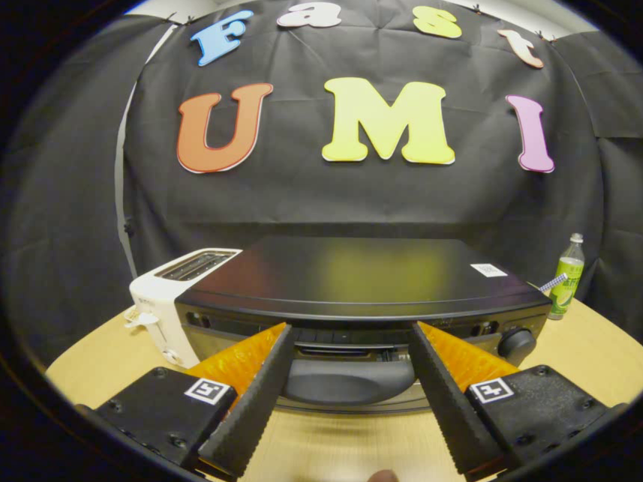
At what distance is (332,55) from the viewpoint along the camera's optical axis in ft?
1.683

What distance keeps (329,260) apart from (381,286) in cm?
8.8

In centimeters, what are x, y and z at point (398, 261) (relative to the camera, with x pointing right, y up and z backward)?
(8.4, -2.7, -25.7)

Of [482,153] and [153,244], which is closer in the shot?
[482,153]

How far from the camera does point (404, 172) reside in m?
0.557

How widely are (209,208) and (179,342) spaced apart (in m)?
0.459

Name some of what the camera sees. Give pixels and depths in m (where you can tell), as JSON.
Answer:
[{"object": "wooden table", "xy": [610, 367]}, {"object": "toaster oven", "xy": [362, 291], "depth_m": 0.190}, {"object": "control knob", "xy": [517, 343], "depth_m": 0.126}, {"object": "white toaster", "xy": [171, 300]}, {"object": "door handle", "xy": [349, 381]}, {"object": "green bottle", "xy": [573, 272]}]

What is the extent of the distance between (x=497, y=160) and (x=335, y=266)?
1.998ft

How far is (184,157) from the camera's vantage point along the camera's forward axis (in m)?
0.582

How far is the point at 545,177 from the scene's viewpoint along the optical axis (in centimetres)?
48.4

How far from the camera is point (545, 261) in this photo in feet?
1.759

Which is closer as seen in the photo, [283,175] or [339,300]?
[339,300]

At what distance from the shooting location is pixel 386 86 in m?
0.526

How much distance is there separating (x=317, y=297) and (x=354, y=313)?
0.123 feet

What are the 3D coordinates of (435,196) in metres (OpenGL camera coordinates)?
(0.286, 0.131, -0.553)

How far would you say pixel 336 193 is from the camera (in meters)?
0.580

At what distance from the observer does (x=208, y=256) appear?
16.02 inches
